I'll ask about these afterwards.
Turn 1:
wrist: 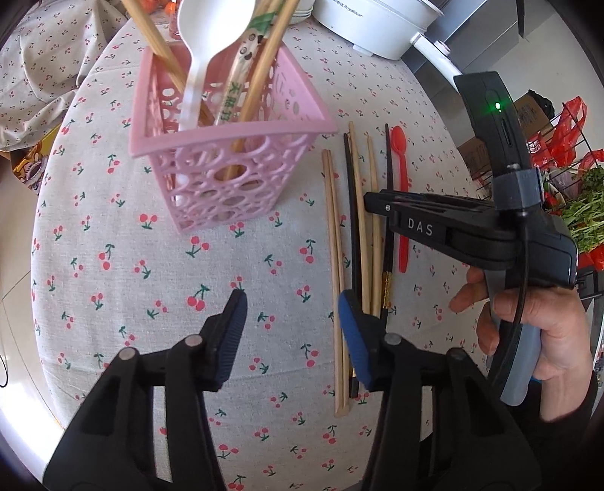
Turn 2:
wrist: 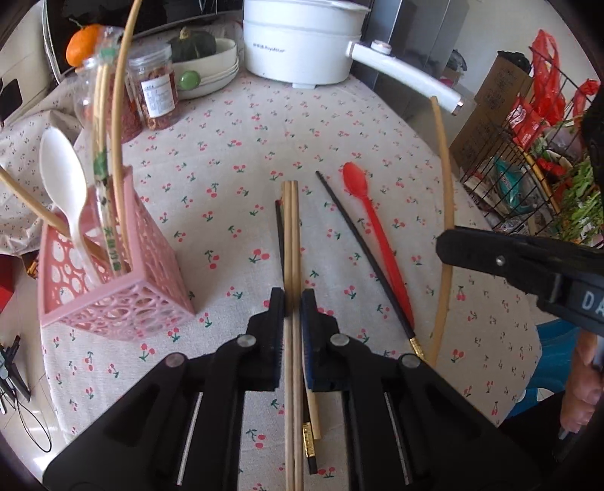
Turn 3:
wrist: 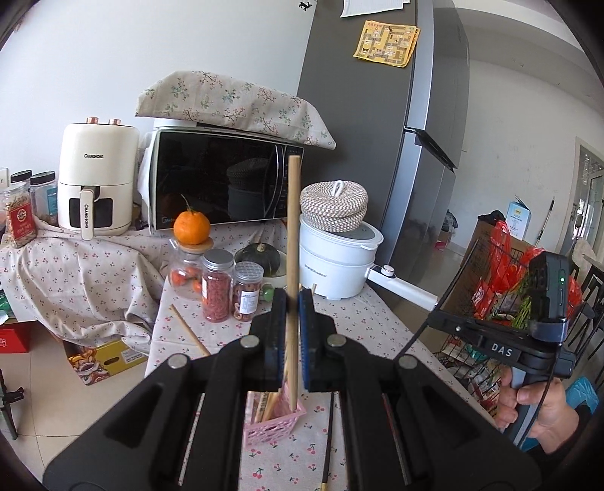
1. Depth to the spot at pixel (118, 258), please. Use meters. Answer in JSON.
{"value_m": 0.450}
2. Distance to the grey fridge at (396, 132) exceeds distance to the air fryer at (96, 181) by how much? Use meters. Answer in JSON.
{"value_m": 0.240}
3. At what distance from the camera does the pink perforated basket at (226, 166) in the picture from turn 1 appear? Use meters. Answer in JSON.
{"value_m": 0.091}
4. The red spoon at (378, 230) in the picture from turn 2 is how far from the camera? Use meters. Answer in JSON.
{"value_m": 0.218}
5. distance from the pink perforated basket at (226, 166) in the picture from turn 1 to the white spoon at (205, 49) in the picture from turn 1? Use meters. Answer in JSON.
{"value_m": 0.063}
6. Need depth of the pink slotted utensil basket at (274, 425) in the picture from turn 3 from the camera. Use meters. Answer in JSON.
{"value_m": 0.202}
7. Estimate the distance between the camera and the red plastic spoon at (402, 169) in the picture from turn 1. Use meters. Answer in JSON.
{"value_m": 0.236}
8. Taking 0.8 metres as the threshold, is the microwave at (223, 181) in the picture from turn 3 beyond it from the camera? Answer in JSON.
{"value": false}
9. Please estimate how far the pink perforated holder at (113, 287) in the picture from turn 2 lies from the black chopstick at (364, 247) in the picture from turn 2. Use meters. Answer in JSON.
{"value_m": 0.196}
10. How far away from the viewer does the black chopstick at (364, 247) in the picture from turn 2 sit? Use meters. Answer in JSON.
{"value_m": 0.209}
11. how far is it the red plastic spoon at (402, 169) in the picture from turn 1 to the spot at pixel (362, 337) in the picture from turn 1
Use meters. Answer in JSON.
{"value_m": 0.219}
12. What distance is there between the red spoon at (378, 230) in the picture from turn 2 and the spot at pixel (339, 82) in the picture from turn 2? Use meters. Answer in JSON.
{"value_m": 0.354}
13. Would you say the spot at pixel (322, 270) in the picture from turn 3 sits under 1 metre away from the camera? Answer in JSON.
{"value": true}
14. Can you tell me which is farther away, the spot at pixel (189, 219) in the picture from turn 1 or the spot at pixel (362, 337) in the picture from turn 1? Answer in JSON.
{"value": "spot at pixel (189, 219) in the picture from turn 1"}
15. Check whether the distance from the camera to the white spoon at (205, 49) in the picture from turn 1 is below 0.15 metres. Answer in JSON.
{"value": true}
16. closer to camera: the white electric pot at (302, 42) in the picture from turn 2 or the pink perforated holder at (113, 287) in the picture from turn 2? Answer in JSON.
{"value": "pink perforated holder"}
